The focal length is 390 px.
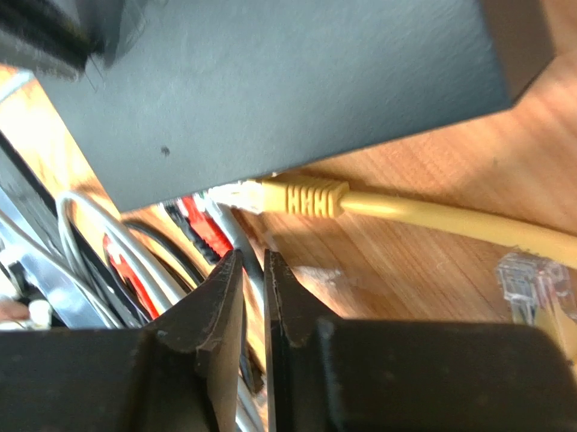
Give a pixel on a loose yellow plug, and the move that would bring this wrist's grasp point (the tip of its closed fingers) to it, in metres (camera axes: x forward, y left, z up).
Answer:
(549, 301), offset (-0.062, -0.070, -0.001)

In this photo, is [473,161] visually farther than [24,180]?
No

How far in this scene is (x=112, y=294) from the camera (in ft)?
1.204

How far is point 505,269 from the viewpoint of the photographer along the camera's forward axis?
9.0 centimetres

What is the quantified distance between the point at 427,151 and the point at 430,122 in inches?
1.16

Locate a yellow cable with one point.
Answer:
[486, 229]

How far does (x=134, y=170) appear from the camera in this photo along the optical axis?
136 mm

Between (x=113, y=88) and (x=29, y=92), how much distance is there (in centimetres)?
17.4

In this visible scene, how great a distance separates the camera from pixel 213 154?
0.101 meters

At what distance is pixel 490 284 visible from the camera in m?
0.101

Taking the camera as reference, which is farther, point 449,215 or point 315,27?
point 449,215

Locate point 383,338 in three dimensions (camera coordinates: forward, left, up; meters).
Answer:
(0.034, -0.008, -0.010)

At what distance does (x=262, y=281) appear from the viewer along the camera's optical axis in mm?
108

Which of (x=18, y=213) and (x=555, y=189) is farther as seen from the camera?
(x=18, y=213)

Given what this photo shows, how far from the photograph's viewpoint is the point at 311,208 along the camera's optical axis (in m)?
0.109

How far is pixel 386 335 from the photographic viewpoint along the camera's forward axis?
0.111ft

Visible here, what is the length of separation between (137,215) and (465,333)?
218 mm

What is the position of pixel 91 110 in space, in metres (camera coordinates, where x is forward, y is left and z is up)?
(0.130, 0.070, 0.038)

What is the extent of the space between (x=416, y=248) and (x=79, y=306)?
0.544 metres
